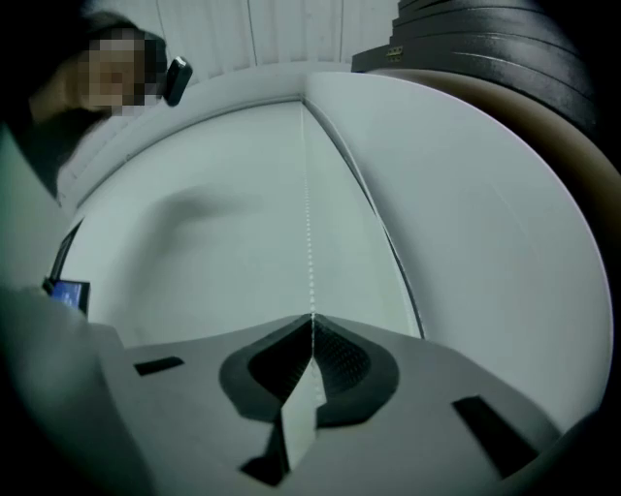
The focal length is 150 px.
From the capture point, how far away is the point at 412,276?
0.746 feet

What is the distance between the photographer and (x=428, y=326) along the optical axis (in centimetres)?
18.7

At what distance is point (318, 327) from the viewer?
90 millimetres

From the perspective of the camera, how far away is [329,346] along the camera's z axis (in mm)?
81

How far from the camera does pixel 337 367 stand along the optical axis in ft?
0.25
